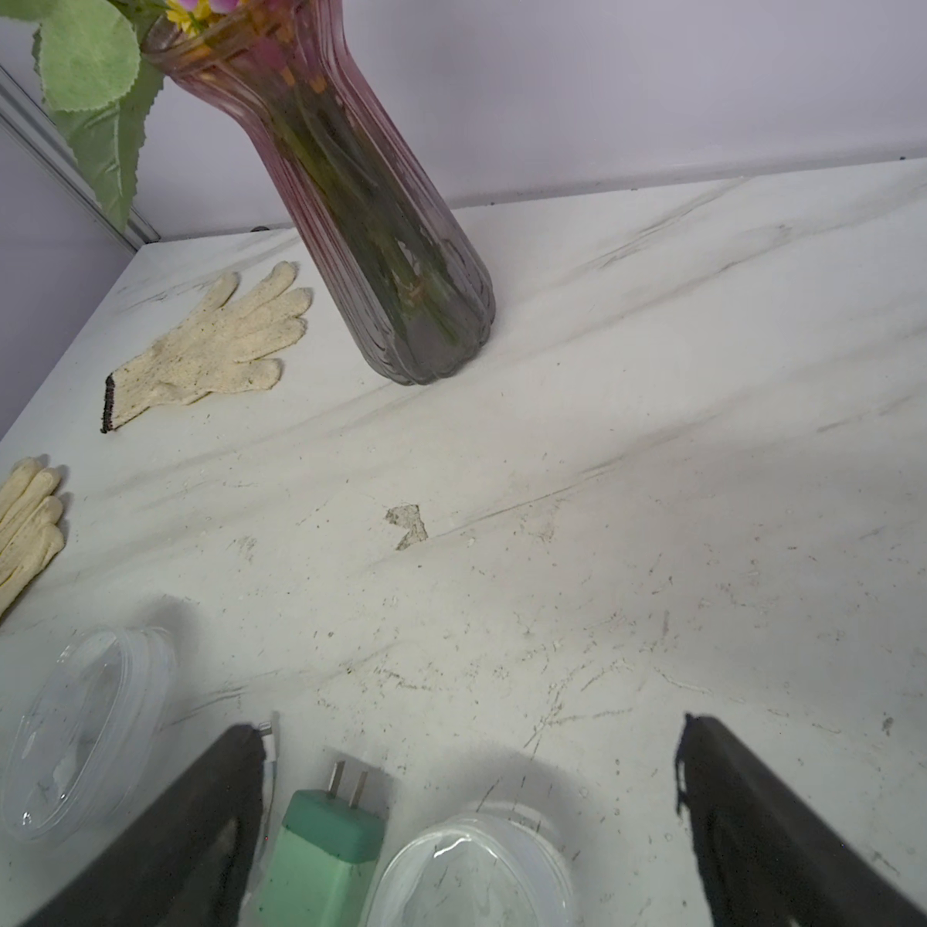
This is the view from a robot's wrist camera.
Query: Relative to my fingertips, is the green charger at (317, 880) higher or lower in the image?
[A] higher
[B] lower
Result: [B] lower
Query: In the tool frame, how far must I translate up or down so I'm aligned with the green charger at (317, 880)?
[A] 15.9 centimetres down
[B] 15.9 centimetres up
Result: [A] 15.9 centimetres down
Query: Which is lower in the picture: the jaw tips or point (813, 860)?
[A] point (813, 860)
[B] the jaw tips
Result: [A] point (813, 860)
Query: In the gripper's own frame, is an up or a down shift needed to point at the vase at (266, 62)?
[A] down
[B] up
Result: [B] up
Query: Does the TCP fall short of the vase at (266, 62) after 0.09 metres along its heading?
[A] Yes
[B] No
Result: [A] Yes
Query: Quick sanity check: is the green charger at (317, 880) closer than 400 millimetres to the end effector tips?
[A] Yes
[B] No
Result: [A] Yes
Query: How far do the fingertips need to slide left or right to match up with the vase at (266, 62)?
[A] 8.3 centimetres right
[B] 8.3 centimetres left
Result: [B] 8.3 centimetres left
